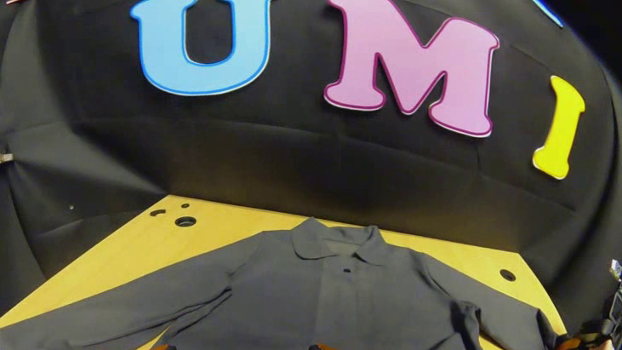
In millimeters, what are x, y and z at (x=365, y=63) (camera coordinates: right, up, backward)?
(108, 232, -455)

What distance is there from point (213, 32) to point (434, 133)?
474 millimetres

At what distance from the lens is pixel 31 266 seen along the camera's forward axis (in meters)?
0.432

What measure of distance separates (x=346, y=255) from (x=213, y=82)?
0.472 m

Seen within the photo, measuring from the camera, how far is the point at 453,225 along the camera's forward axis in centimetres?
61.0

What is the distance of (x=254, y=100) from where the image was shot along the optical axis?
51.6cm

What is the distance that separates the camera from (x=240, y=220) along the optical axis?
2.046 feet

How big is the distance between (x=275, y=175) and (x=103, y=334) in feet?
1.615

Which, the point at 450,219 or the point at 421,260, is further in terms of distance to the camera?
the point at 450,219

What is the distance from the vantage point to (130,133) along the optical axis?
1.894ft

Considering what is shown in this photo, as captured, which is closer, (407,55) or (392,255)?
(407,55)

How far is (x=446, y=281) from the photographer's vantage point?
44.2 centimetres

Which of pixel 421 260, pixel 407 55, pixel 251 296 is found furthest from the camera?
pixel 421 260

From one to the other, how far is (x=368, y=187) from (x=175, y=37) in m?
0.546

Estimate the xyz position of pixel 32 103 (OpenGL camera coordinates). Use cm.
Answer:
(-74.5, 30.9, -45.0)

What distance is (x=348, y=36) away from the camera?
0.433 meters

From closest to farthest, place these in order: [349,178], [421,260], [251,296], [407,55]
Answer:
[251,296] → [407,55] → [421,260] → [349,178]

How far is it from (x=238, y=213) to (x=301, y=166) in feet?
0.716

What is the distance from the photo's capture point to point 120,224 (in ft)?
2.221

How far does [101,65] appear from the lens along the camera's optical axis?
0.478 metres

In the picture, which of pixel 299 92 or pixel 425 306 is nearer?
pixel 425 306

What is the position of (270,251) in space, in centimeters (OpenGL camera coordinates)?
(-7.6, -16.5, -49.6)

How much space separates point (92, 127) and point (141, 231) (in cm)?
38.1
